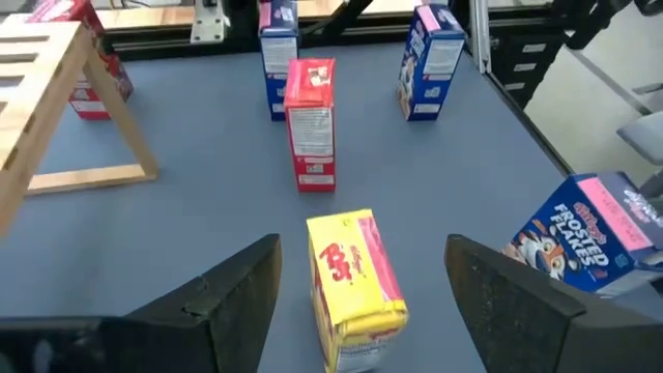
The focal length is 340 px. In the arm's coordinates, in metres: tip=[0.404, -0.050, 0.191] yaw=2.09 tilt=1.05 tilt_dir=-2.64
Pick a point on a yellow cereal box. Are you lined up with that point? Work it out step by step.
Yellow cereal box: pixel (359, 309)
Where the gripper would land, going straight down: (349, 325)
Offset right in the picture ≈ 0.005 m
Offset up in the picture ≈ 0.007 m
Picture right, in the arm's axes = (cos(yaw), sin(yaw)) = (cos(2.09), sin(2.09)) = (-0.496, 0.868)
Picture up, in the arm's axes = (-sin(yaw), cos(yaw)) = (-0.868, -0.496)
Move = offset right * picture right + offset up * picture up = 0.005 * (-0.496, 0.868) + 0.007 * (-0.868, -0.496) = (-0.009, 0.001) m
Target = tip + move = (0.404, -0.050) + (-0.009, 0.001) = (0.395, -0.049) m
Distance to move = sqrt((-0.009)^2 + 0.001^2) = 0.009 m
Lined up (within 0.02 m)? 0.009 < 0.02, so yes
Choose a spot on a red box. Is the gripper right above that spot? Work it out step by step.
Red box: pixel (309, 86)
Where the gripper would land, going straight down: (349, 325)
Offset right in the picture ≈ -0.030 m
Offset up in the picture ≈ 0.196 m
Picture right, in the arm's axes = (cos(yaw), sin(yaw)) = (cos(2.09), sin(2.09)) = (-0.496, 0.868)
Picture up, in the arm's axes = (-sin(yaw), cos(yaw)) = (-0.868, -0.496)
Move = offset right * picture right + offset up * picture up = -0.030 * (-0.496, 0.868) + 0.196 * (-0.868, -0.496) = (-0.155, -0.123) m
Target = tip + move = (0.404, -0.050) + (-0.155, -0.123) = (0.249, -0.173) m
Distance to move = sqrt((-0.155)^2 + (-0.123)^2) = 0.198 m
Lined up (within 0.02 m)? 0.198 >= 0.02, so no
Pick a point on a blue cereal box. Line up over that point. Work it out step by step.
Blue cereal box: pixel (436, 36)
Where the gripper would land, going straight down: (349, 325)
Offset right in the picture ≈ 0.101 m
Offset up in the picture ≈ 0.300 m
Picture right, in the arm's axes = (cos(yaw), sin(yaw)) = (cos(2.09), sin(2.09)) = (-0.496, 0.868)
Picture up, in the arm's axes = (-sin(yaw), cos(yaw)) = (-0.868, -0.496)
Move = offset right * picture right + offset up * picture up = 0.101 * (-0.496, 0.868) + 0.300 * (-0.868, -0.496) = (-0.310, -0.061) m
Target = tip + move = (0.404, -0.050) + (-0.310, -0.061) = (0.094, -0.111) m
Distance to move = sqrt((-0.310)^2 + (-0.061)^2) = 0.316 m
Lined up before moving (within 0.02 m)? 0.316 >= 0.02, so no
